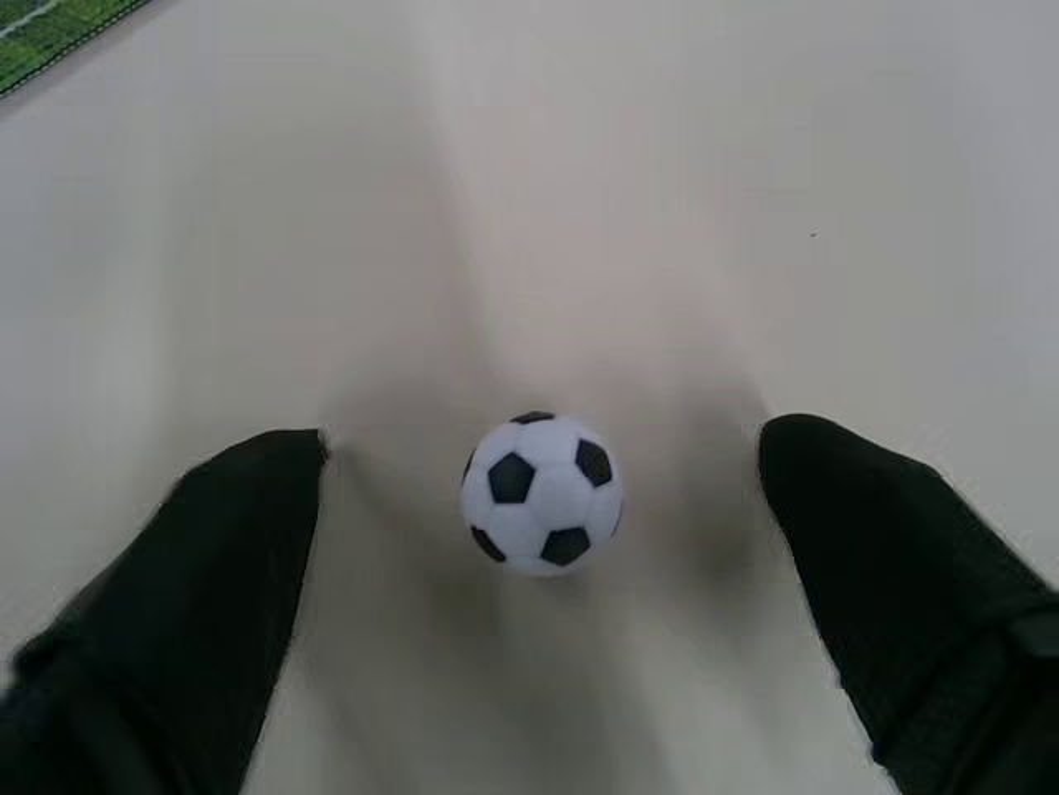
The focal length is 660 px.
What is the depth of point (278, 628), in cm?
7.7
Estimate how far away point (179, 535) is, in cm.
6.4
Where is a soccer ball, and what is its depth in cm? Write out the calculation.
Position in the image: (540, 492)
Endpoints: (475, 541), (607, 447)
Size in pixels = √((607 − 475)² + (541 − 447)²) = 162 px
Real size ≈ 2.1 cm
Distance = focal length × real size ÷ size in pixels = 660 × 2.1 ÷ 162 = 8.6 cm
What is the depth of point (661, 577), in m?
0.099
